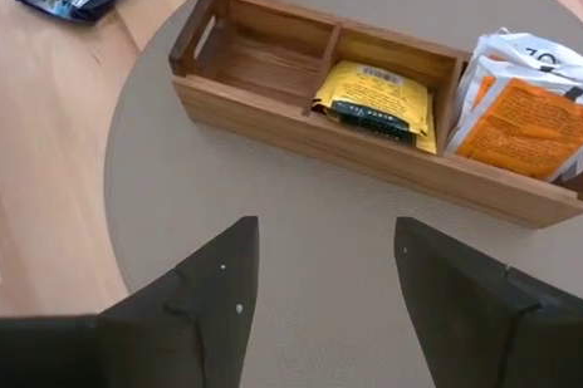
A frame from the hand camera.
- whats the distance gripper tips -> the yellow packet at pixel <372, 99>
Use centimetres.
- roughly 13.8 centimetres
